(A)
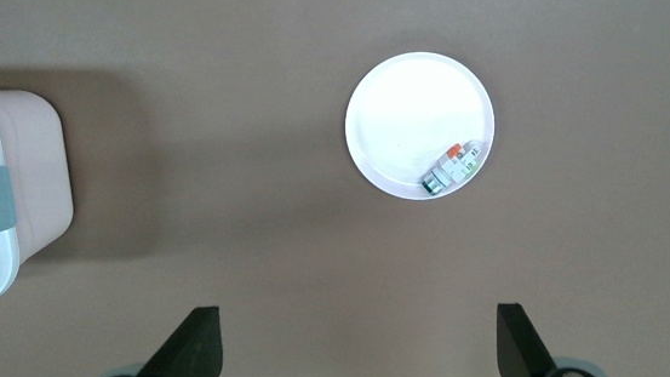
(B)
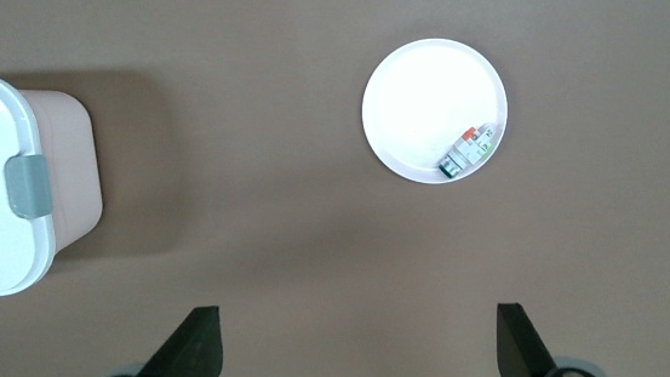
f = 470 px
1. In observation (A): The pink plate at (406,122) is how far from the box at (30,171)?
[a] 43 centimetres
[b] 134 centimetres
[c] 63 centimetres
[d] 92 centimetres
[a] 43 centimetres
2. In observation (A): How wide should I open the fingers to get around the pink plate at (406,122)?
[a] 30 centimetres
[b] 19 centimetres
[b] 19 centimetres
